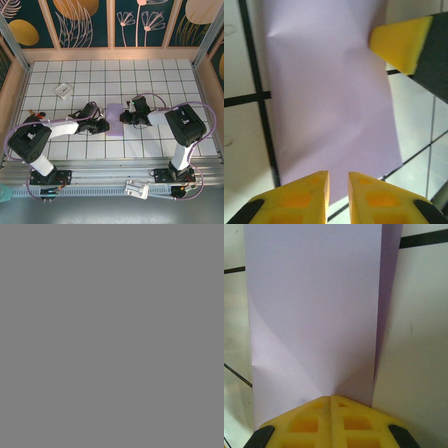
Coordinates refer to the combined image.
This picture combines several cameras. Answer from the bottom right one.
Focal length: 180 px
Quick one: depth of the paper located at column 312, row 308?
[a] 3.9 inches [b] 7.2 inches [c] 2.1 inches
[a]

Estimate the distance from the camera to the surface at column 349, row 352.
[a] 1.7 inches [b] 0.8 inches [c] 0.4 inches [d] 3.4 inches
[d]

the surface at column 311, row 239 vs the surface at column 441, row 350, which is further away
[a] the surface at column 441, row 350 [b] the surface at column 311, row 239
[b]

